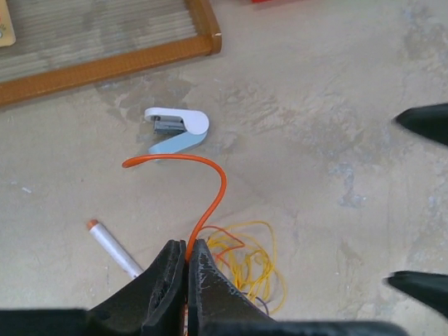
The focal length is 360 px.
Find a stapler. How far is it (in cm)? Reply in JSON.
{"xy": [183, 123], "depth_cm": 36.7}
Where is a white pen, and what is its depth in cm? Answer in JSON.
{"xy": [100, 233], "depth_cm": 34.7}
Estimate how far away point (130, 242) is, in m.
0.360
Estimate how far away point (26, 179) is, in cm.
35.0
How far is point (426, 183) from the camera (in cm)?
44.3
